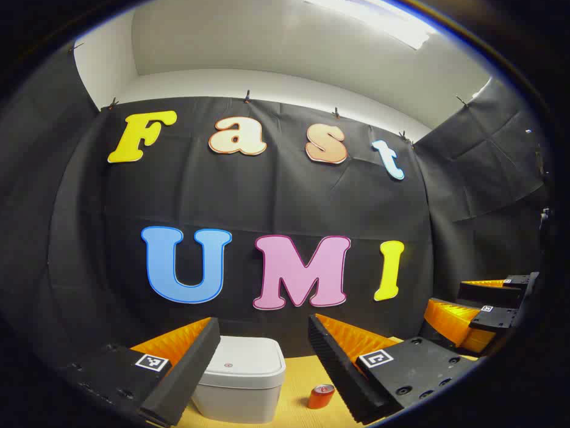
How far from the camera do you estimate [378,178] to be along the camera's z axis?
788 millimetres

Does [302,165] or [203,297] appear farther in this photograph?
[302,165]

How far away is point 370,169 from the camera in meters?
0.79

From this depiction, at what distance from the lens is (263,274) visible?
2.106 ft

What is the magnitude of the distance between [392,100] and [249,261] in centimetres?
239.4

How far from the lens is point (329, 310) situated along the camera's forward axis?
667 mm

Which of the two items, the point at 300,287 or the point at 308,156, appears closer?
the point at 300,287

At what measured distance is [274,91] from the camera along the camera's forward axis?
108.2 centimetres

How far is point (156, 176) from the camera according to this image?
61.1cm

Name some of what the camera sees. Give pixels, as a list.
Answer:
- white rectangular plastic garbage bin (242, 379)
- yellow wooden desktop (299, 417)
- small red pop can (321, 396)

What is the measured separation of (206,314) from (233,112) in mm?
949

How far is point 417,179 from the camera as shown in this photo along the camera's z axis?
0.86m

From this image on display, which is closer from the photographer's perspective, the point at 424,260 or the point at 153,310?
the point at 153,310

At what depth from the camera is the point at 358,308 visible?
0.69 meters

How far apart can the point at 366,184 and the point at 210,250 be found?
677 millimetres

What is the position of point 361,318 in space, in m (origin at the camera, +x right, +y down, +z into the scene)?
(0.347, 0.503, 0.687)

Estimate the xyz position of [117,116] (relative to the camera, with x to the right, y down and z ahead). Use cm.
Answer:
(-84.2, -60.6, 60.3)

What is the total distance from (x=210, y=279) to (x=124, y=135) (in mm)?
837
